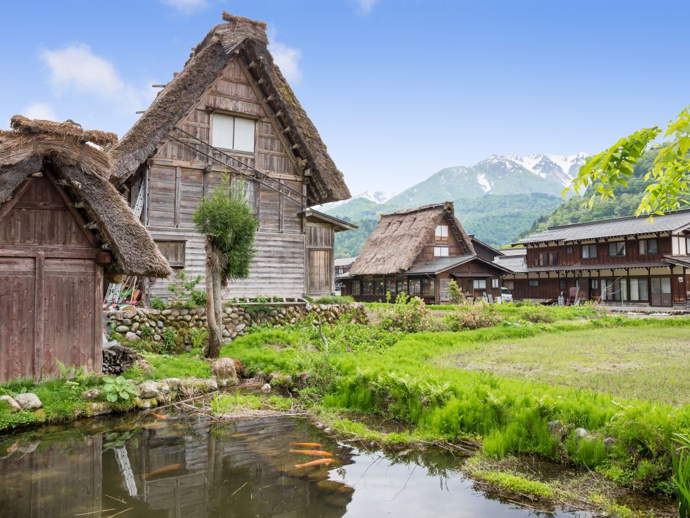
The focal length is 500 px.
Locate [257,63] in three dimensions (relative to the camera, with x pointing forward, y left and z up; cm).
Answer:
(1711, 300, 673)

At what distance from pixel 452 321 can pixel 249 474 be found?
1293 centimetres

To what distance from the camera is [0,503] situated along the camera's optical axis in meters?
5.19

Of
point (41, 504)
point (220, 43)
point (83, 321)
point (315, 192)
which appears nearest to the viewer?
point (41, 504)

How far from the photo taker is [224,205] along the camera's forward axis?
1296 centimetres

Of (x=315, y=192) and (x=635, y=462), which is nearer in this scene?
(x=635, y=462)

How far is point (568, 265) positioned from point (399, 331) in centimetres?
2663

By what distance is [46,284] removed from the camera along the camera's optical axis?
9352 mm

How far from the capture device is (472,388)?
7457mm

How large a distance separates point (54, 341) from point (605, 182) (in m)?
9.53

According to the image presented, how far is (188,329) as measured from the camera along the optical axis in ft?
47.3

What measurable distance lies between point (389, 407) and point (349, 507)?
10.2 feet

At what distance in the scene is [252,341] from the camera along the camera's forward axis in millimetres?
13836

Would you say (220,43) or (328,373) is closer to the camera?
(328,373)

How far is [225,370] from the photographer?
1138cm

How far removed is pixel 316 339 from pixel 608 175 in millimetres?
10975

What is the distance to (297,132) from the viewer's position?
1777 centimetres

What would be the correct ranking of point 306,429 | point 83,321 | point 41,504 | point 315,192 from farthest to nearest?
1. point 315,192
2. point 83,321
3. point 306,429
4. point 41,504

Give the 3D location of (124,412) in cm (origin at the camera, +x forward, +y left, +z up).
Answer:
(895, 396, -275)

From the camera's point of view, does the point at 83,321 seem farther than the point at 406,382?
Yes

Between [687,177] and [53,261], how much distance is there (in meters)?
10.6

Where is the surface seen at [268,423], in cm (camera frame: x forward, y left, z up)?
(823, 127, -272)

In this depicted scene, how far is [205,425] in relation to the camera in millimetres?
8109
